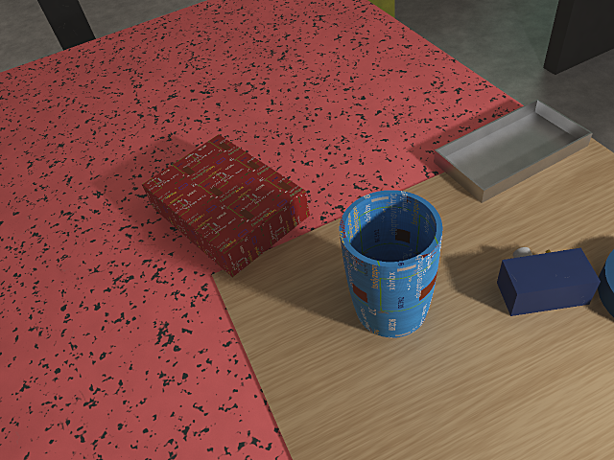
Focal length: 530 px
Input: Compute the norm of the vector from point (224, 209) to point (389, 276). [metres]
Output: 0.223 m
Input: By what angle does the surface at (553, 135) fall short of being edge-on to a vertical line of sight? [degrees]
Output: 90°
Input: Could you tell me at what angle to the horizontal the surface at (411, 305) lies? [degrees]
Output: 87°
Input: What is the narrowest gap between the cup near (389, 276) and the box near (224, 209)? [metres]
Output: 0.106 m
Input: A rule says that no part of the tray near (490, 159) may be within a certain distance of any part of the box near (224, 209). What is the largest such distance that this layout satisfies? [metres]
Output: 0.162 m
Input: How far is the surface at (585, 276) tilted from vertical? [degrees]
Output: 90°
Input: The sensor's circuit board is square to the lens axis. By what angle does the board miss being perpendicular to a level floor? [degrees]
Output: 48°
